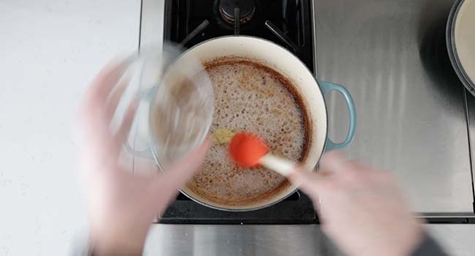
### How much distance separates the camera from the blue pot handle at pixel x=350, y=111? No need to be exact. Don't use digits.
one thousand seventy-nine millimetres

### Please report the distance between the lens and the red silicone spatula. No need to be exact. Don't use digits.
one thousand one hundred two millimetres

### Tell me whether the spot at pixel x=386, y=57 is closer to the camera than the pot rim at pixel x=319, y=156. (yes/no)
no

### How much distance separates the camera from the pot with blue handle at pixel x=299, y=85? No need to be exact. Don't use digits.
one thousand one hundred sixty-four millimetres

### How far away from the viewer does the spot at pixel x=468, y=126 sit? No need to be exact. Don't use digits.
one thousand two hundred forty-three millimetres

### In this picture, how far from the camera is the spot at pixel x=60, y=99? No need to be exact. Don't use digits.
one thousand two hundred thirty-four millimetres

